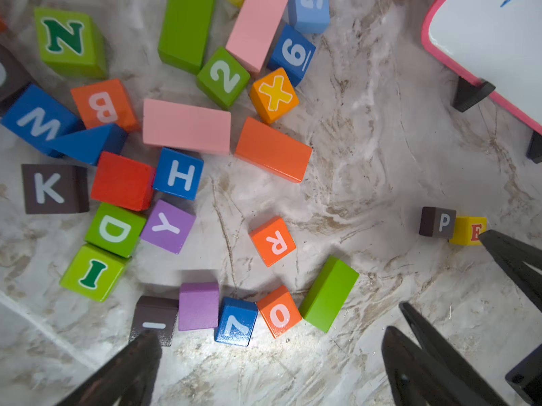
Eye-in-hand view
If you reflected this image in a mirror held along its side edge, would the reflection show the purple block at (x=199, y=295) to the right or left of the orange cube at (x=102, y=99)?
left

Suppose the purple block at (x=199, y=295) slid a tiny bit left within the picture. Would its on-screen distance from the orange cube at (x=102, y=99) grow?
no

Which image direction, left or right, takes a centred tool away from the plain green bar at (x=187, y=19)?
right

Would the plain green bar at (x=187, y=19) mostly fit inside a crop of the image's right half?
no

